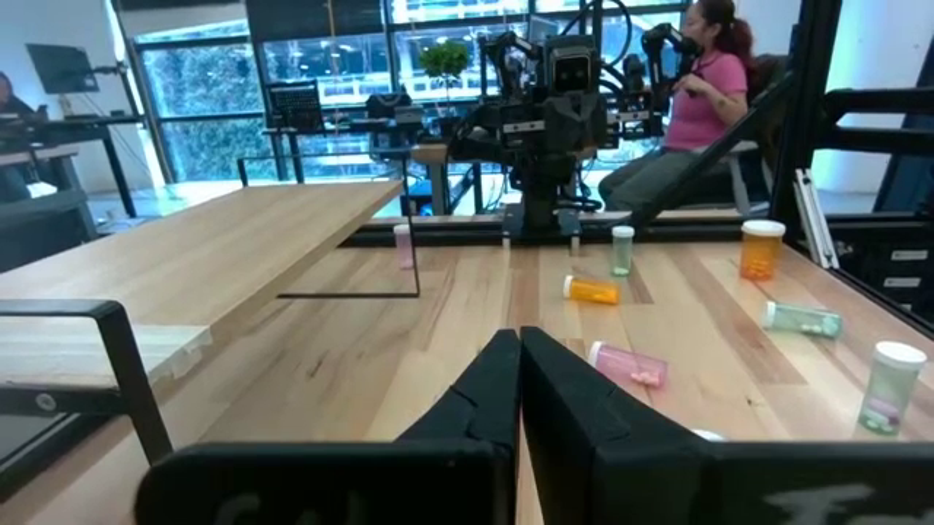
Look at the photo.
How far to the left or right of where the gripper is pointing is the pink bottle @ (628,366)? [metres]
0.124 metres to the right, approximately.

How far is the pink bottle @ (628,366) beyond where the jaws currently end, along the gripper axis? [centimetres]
25.8 centimetres in the pointing direction.

